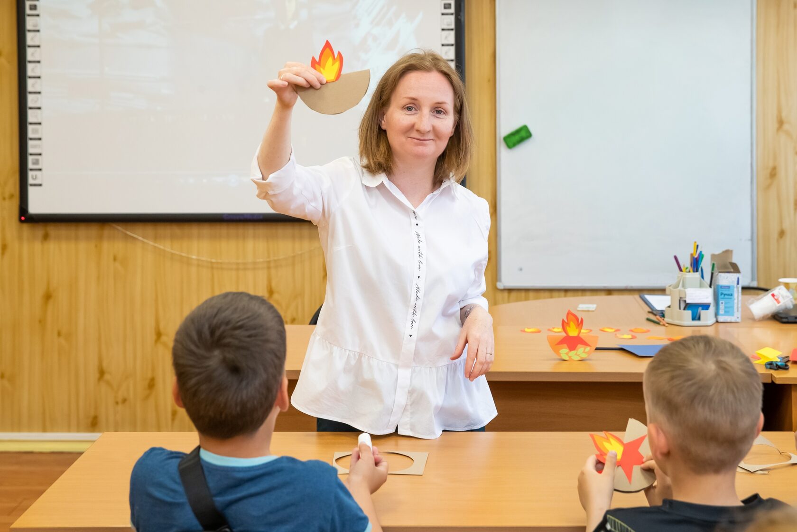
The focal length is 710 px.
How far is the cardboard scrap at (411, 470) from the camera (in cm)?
133.1
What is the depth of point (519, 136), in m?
3.45
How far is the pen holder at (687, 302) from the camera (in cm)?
256.2
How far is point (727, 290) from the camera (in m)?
2.58
